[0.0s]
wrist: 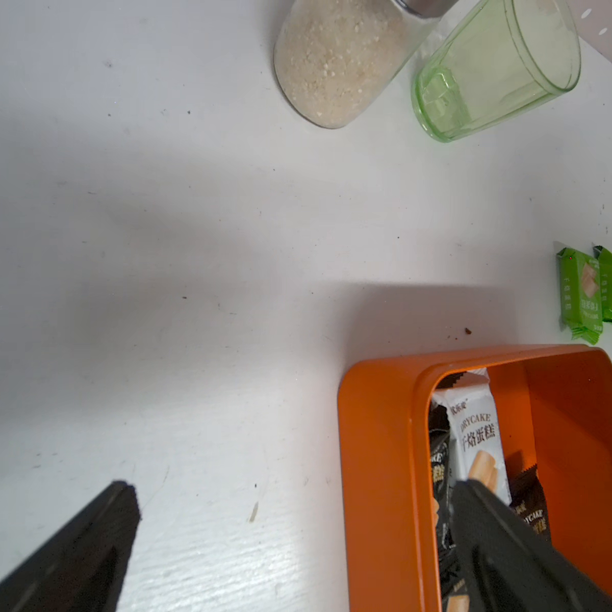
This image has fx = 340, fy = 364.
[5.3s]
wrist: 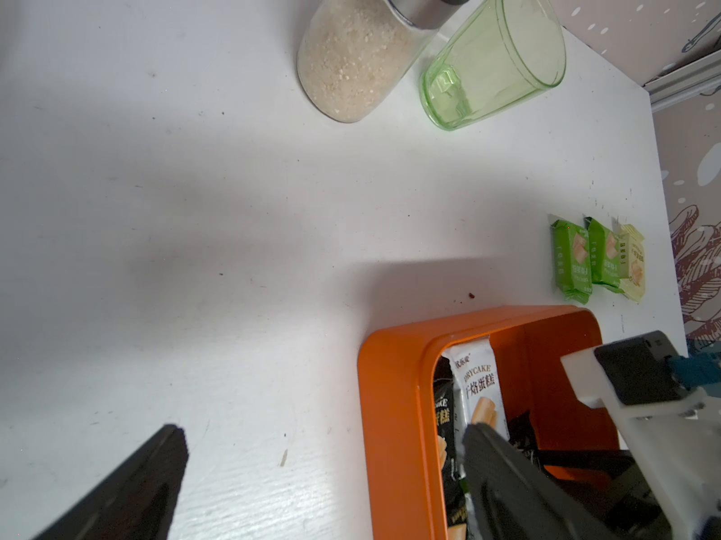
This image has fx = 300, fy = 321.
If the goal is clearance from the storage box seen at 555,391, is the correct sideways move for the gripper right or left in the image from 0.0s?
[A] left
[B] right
A
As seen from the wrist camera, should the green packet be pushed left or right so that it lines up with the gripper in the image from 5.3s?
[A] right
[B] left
B
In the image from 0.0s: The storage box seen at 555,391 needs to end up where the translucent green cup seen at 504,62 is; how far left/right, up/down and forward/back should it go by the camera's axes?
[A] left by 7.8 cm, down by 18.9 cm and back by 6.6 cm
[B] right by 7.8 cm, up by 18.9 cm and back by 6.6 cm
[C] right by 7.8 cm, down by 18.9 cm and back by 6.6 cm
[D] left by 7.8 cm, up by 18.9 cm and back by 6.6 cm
D
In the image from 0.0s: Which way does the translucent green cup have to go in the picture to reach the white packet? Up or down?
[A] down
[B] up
A
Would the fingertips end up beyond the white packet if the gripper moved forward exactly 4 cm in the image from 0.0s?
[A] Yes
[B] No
B
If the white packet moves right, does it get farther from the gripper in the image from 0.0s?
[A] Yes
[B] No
A
